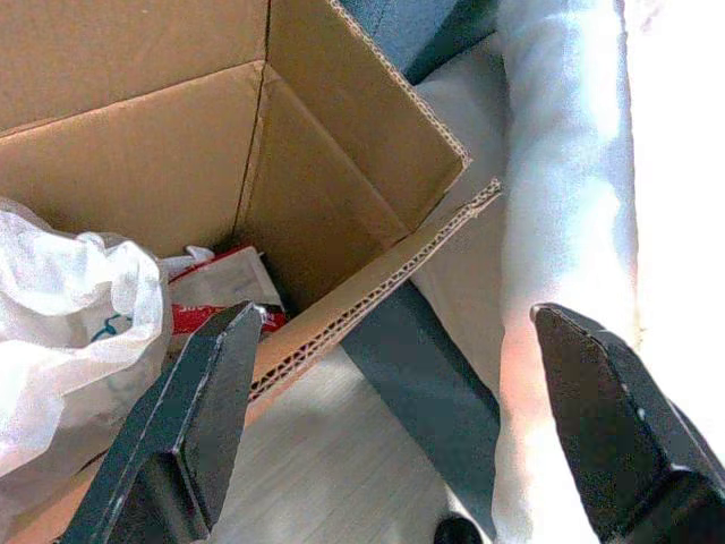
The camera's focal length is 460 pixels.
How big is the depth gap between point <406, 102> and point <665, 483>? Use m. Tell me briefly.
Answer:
The additional distance from the camera to point <406, 102>, beyond point <665, 483>, is 0.217 metres.
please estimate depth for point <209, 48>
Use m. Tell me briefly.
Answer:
The z-distance from the camera to point <209, 48> is 0.304 metres.
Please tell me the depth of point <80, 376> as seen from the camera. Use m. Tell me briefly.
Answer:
From where the picture was taken, point <80, 376> is about 0.203 metres away.
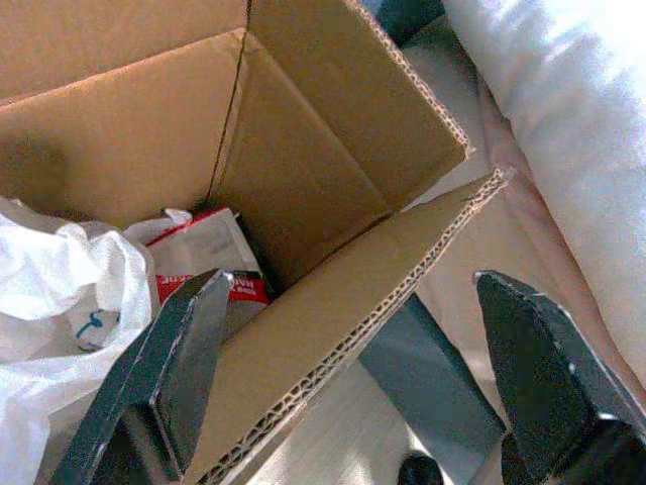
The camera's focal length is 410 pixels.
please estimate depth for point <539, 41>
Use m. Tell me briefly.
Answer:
The z-distance from the camera to point <539, 41> is 0.268 metres.
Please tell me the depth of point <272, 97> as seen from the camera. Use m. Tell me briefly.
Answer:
From where the picture was taken, point <272, 97> is about 0.332 metres away.
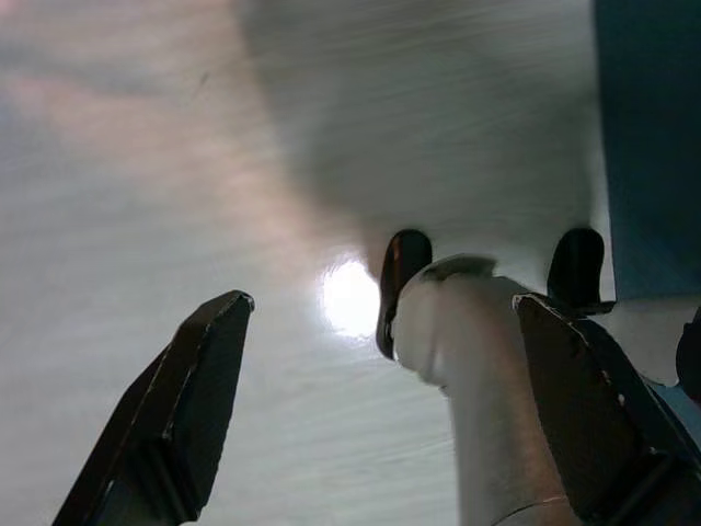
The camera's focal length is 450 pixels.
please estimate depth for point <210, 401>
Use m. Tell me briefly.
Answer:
The z-distance from the camera to point <210, 401> is 0.082 metres.
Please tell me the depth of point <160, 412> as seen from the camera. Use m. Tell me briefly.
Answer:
From where the picture was taken, point <160, 412> is about 0.069 metres away.
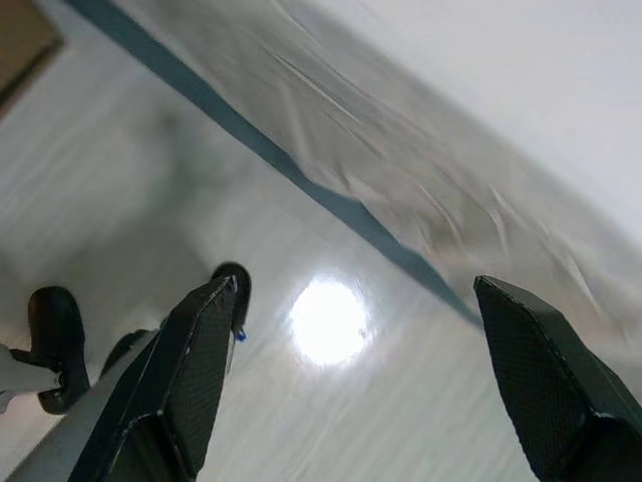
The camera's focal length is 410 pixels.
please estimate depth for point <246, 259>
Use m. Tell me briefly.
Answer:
The z-distance from the camera to point <246, 259> is 0.674 metres.
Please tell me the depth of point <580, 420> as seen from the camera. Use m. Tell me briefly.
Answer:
From where the picture was taken, point <580, 420> is about 0.067 metres away.
